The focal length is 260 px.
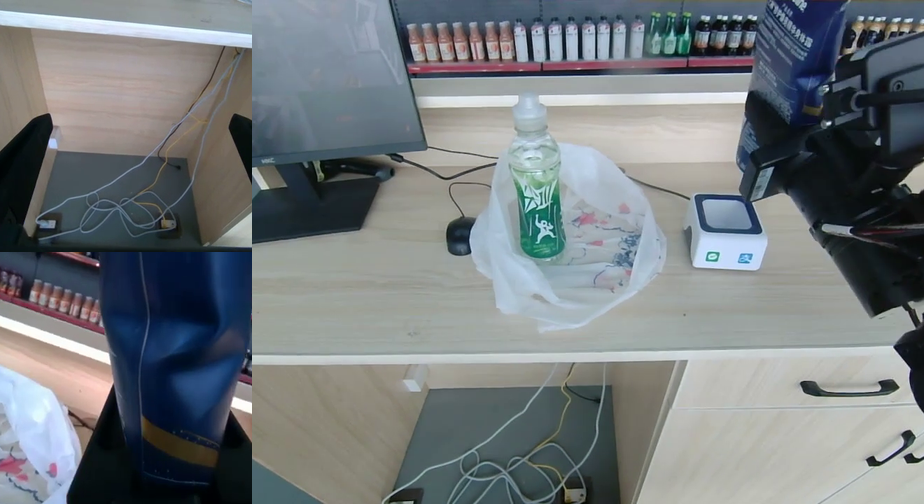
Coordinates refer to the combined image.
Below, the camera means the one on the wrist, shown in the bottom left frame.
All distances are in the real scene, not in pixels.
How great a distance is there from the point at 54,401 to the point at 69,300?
5.364ft

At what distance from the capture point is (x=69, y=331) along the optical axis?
0.52 metres

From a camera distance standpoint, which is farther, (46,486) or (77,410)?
(77,410)

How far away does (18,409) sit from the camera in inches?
16.59

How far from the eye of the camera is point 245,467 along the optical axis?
0.07 m

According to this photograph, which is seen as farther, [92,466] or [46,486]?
[46,486]

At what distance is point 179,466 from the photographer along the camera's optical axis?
6.6 centimetres

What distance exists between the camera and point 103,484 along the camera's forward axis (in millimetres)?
68

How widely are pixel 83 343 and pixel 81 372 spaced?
0.441 ft

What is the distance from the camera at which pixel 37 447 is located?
0.42 metres

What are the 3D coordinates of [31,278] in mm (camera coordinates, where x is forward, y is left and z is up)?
(1991, 693, 729)

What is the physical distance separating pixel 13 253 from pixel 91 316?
71.2cm

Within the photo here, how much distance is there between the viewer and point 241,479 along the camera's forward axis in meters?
0.07

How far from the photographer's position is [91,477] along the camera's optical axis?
7.0 cm

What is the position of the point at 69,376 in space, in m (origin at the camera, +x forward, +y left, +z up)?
(0.614, 0.128, 0.001)

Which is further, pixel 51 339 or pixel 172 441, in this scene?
pixel 51 339

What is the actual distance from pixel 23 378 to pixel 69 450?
5.38 inches
